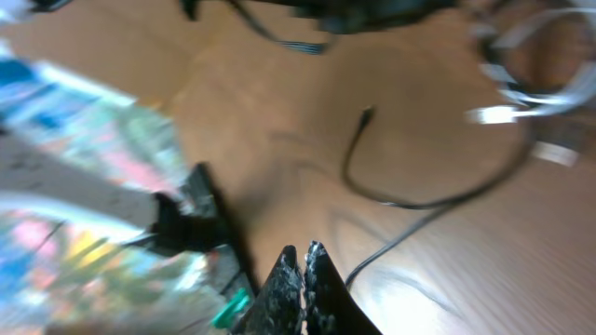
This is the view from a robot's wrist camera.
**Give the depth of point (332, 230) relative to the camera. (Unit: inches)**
15.6 inches

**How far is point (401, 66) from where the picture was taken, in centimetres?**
39.5 centimetres

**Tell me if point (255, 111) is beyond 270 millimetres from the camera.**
Yes

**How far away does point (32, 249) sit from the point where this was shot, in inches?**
40.4 inches

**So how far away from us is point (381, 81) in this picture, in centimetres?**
41.2 centimetres

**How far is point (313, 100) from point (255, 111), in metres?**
0.154 metres

